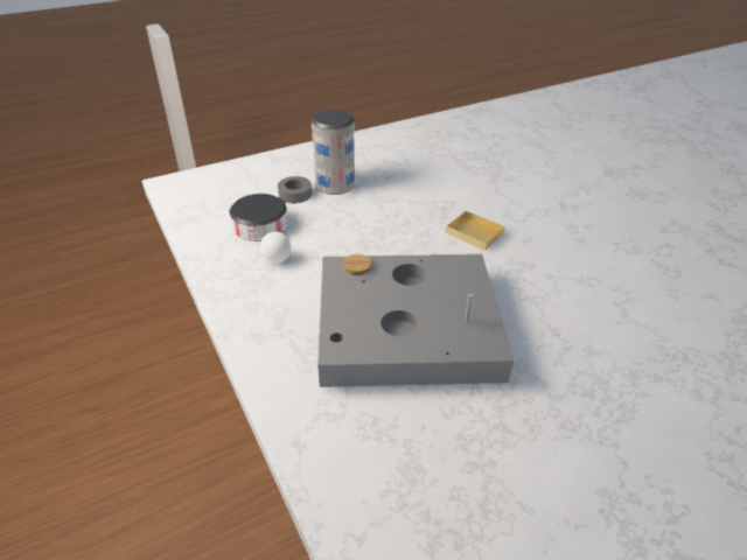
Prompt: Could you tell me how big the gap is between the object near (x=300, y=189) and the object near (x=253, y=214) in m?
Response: 0.03

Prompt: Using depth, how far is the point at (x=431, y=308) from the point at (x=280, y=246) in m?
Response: 0.23

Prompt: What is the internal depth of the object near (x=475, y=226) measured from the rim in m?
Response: 0.01

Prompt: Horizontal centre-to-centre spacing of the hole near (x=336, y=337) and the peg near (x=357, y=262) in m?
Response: 0.13

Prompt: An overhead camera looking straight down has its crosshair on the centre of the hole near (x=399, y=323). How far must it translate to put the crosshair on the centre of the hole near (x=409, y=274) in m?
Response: 0.09

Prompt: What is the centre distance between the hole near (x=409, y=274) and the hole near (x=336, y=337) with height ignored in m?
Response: 0.14

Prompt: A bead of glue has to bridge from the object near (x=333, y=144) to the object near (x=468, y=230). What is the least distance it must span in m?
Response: 0.18

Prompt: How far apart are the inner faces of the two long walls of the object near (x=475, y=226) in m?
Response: 0.05

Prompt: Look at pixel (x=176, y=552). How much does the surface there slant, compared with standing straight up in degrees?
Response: 90

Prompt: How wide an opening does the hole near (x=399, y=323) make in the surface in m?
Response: 0.04

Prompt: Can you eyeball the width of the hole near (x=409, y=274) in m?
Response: 0.04

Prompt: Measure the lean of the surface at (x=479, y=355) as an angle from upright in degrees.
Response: 89

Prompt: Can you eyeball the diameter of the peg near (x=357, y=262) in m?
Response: 0.04

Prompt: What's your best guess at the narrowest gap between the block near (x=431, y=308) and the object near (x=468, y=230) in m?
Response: 0.06

